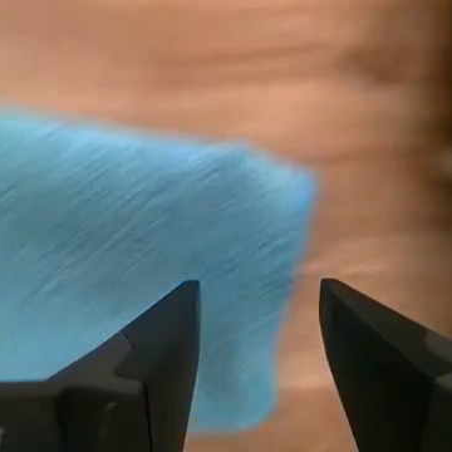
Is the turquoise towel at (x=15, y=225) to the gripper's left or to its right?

Should be left.

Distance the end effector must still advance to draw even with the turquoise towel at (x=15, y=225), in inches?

It's 0.6 inches.

